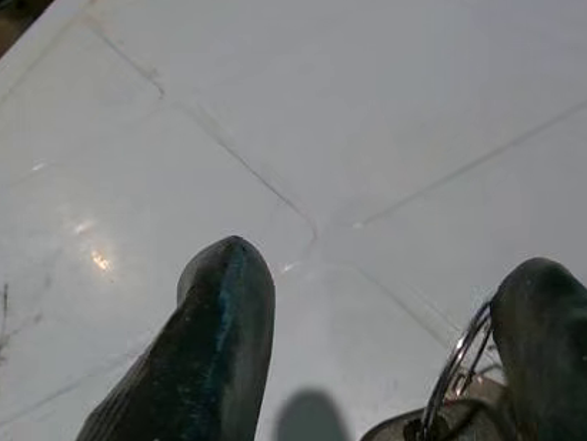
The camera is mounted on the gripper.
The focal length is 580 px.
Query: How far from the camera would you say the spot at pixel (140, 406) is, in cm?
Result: around 6.4 centimetres
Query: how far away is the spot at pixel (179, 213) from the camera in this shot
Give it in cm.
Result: around 18.4 centimetres
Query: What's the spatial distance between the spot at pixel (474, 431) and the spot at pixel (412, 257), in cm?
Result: around 5.3 centimetres
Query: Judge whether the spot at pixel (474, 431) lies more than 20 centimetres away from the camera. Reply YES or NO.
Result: NO
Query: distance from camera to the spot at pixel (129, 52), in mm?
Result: around 267 millimetres
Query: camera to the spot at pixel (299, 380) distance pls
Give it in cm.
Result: around 13.2 centimetres
